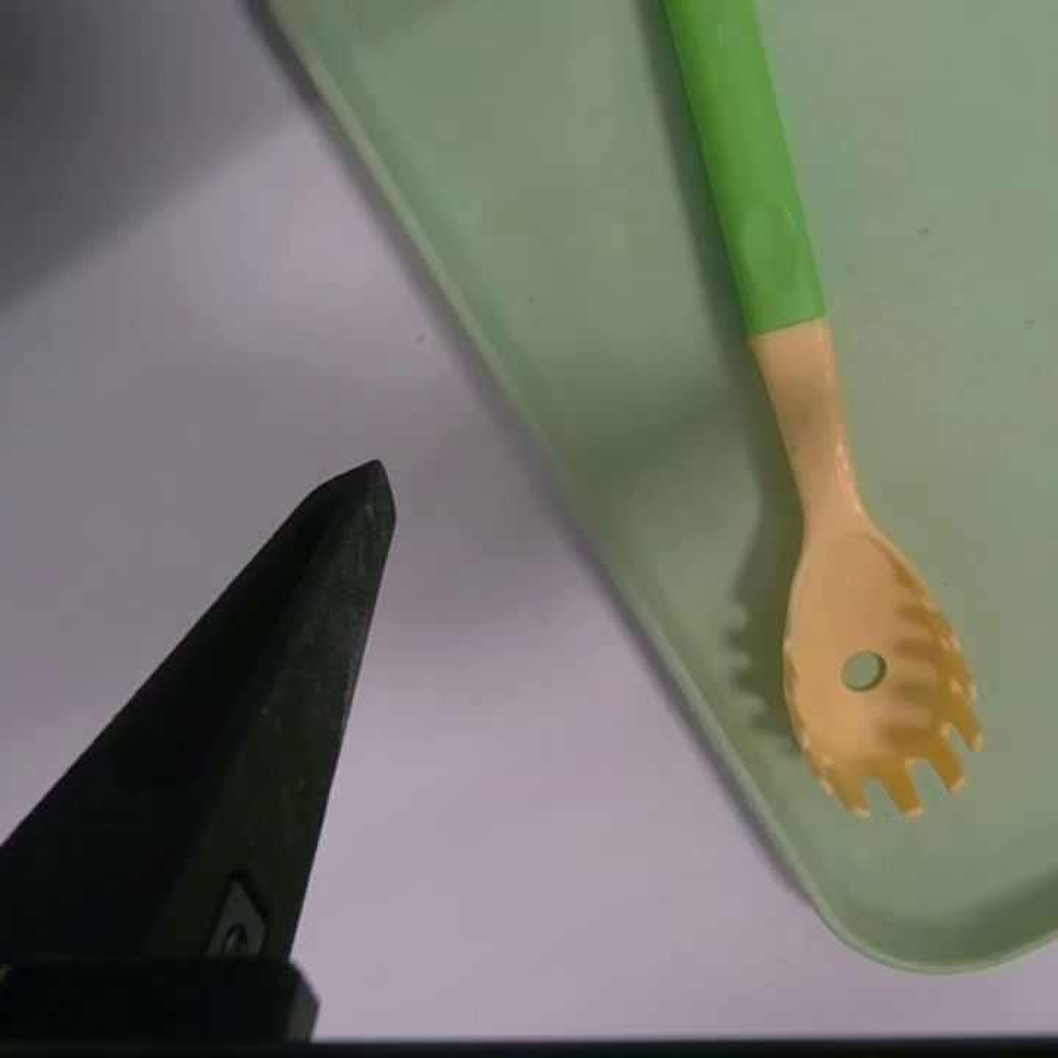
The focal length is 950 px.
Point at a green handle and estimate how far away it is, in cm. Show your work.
Position in the image: (783, 262)
Edges: (707, 168), (787, 148)
Span in pixels = √((787 − 707)² + (168 − 148)²) = 82 px
Actual span ≈ 1.4 cm
Distance = focal length × actual span ÷ span in pixels = 950 × 1.4 ÷ 82 = 16.2 cm
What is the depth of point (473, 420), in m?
0.184
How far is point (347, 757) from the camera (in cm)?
20.3
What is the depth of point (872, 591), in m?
0.181
